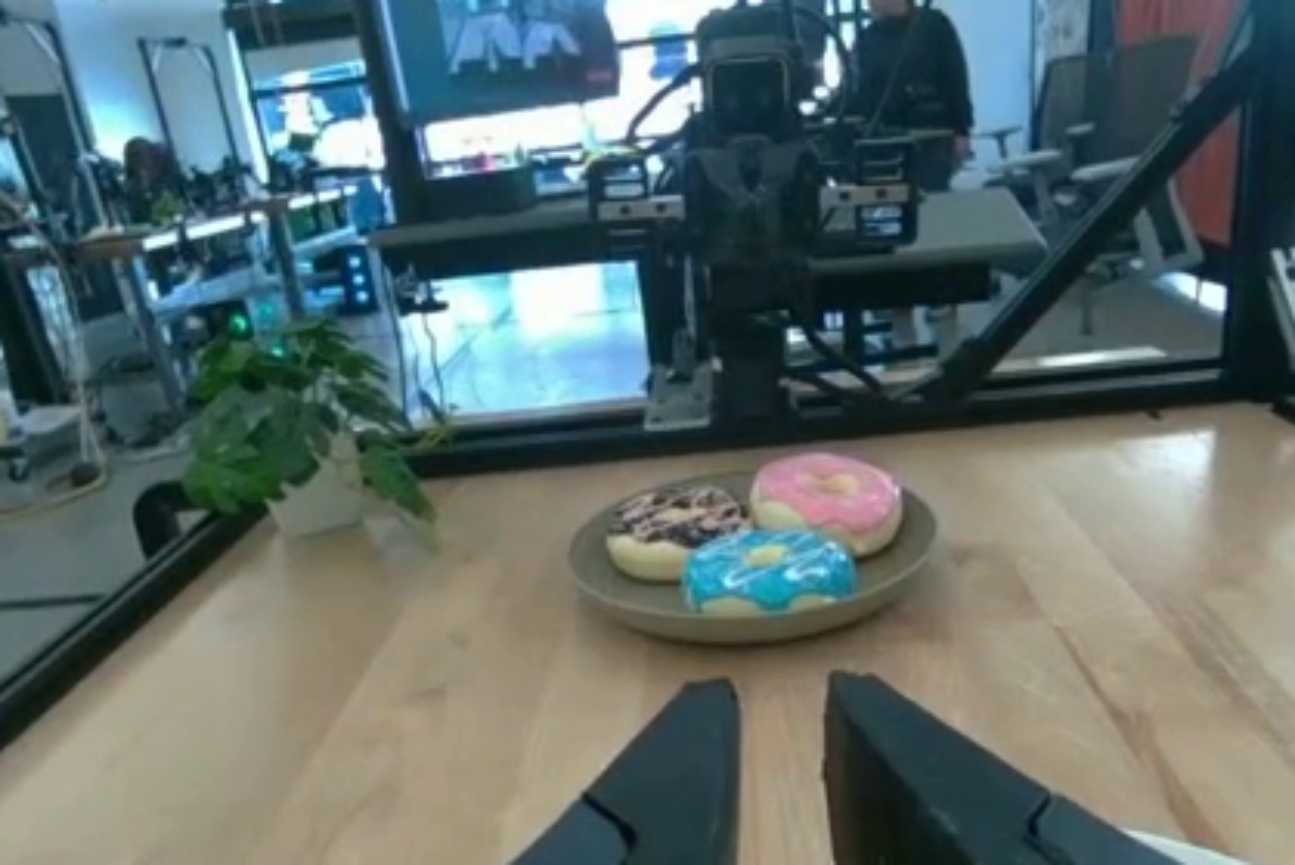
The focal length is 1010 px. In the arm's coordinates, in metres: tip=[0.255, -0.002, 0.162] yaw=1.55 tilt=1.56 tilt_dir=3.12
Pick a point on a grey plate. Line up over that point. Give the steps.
Grey plate: at (754, 627)
Where the gripper would land: below the picture
Error right in the picture: about 0.009 m
Error up in the picture: about 0.302 m
Picture right, in the arm's axes = (cos(yaw), sin(yaw)) = (cos(1.55), sin(1.55)) = (0.021, 1.000)
Picture up, in the arm's axes = (-sin(yaw), cos(yaw)) = (-1.000, 0.021)
Move = error right * picture right + error up * picture up = 0.009 * (0.021, 1.000) + 0.302 * (-1.000, 0.021) = (-0.302, 0.015) m
Target = tip + move = (0.255, -0.002) + (-0.302, 0.015) = (-0.047, 0.013) m
Length of the move = sqrt((-0.302)^2 + 0.015^2) = 0.302 m
Lined up before moving (within 0.02 m)? 0.302 >= 0.02, so no
